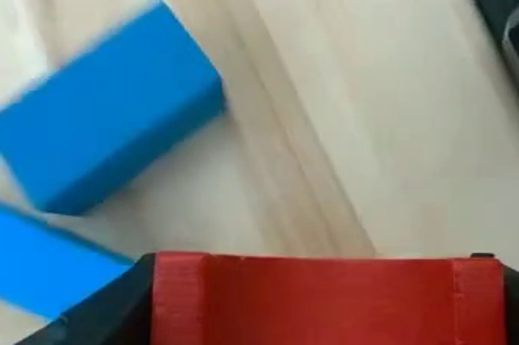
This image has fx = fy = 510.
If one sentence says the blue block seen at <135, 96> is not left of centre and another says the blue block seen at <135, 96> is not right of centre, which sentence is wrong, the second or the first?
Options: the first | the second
the first
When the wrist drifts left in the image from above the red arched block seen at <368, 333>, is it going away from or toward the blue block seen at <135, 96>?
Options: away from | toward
toward
